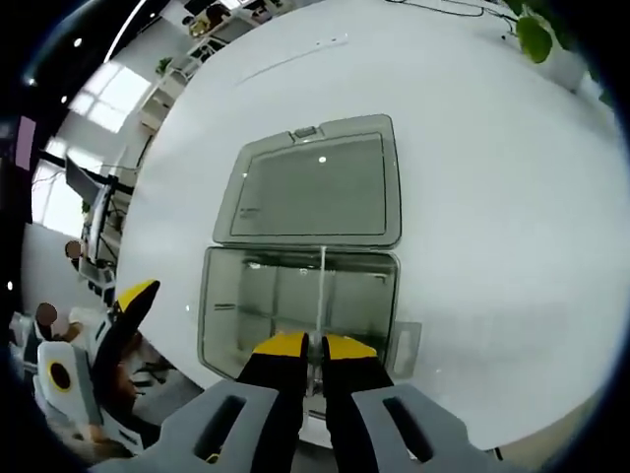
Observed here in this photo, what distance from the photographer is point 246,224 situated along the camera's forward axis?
0.18m

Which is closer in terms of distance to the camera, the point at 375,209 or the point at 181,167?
the point at 375,209

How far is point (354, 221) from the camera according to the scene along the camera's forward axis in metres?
0.14

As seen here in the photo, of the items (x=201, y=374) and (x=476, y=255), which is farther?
(x=201, y=374)

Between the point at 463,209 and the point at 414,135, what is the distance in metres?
0.09

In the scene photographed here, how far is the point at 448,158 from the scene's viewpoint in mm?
149

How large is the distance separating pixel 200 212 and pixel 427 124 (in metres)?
0.31

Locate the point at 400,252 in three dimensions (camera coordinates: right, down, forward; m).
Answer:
(0.066, 0.009, 0.153)

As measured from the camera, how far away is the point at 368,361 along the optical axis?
7.9 cm

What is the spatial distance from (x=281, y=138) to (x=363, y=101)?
108mm

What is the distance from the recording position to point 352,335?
0.15 m

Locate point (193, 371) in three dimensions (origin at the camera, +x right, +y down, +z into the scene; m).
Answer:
(-0.175, 0.188, 0.216)

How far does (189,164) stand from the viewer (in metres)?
0.33

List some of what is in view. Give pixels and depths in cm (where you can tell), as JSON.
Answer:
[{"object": "open plastic box", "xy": [246, 306], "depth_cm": 19.8}, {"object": "thin clear divider", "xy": [321, 286]}]

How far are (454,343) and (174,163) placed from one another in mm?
555

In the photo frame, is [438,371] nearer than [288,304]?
Yes

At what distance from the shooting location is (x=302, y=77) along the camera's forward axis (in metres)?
0.25

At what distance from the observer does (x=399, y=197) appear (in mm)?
125
